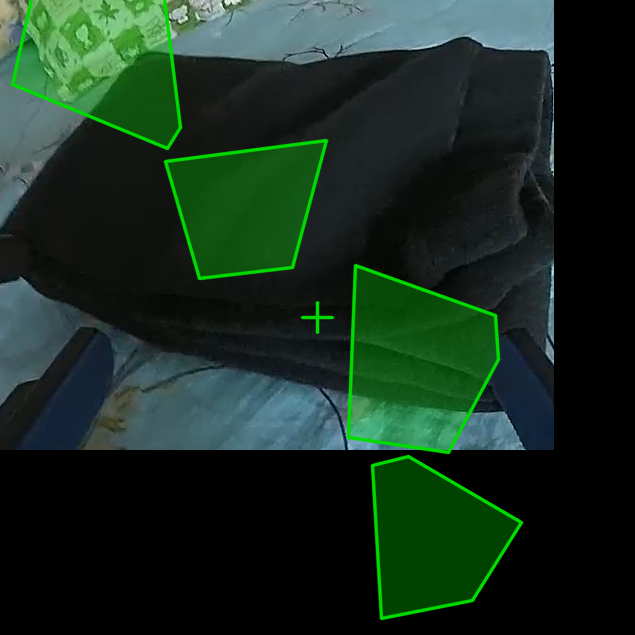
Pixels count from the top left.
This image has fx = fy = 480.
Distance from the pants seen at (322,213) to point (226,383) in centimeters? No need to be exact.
8 centimetres
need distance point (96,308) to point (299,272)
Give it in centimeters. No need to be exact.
9 centimetres
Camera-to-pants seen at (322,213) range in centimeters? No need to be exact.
16 centimetres
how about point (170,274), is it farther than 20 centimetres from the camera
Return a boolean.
False
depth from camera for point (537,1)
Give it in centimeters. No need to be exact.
32 centimetres
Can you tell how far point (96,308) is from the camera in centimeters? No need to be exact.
19 centimetres
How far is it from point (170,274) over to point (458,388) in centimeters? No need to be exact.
11 centimetres
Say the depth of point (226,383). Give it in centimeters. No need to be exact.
18 centimetres
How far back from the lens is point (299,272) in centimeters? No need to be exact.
15 centimetres
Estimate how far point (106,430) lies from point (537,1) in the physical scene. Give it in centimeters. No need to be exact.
42 centimetres
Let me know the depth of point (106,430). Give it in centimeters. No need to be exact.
18 centimetres
